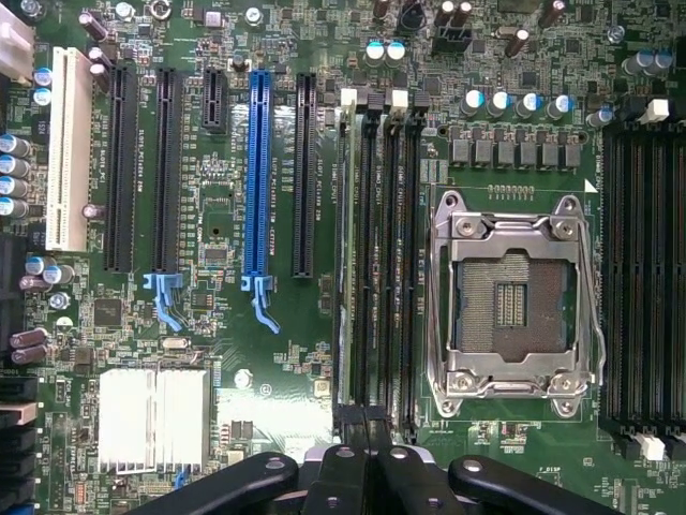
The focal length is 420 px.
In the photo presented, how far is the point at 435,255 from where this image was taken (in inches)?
7.52

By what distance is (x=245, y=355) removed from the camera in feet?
0.622

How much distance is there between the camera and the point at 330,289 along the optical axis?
191 mm

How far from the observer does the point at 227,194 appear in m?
0.191

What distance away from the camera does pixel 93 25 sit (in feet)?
0.593

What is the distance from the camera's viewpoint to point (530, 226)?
0.625 feet

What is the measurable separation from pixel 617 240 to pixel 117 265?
0.226m

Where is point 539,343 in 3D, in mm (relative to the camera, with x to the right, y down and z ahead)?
(90, 37, 191)

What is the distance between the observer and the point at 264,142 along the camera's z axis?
18.5 cm

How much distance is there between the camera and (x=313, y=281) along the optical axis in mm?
191

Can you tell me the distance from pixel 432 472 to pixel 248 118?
159 mm

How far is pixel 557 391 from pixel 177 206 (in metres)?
0.190

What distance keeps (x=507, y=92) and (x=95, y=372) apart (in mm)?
227

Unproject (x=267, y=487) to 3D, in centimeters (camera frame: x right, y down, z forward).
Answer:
(-1.5, 4.5, 8.5)

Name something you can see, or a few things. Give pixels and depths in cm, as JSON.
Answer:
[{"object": "socket", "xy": [513, 299], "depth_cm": 19.2}, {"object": "ram", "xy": [345, 246], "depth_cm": 19.1}, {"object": "board", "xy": [214, 230], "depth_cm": 19.0}]
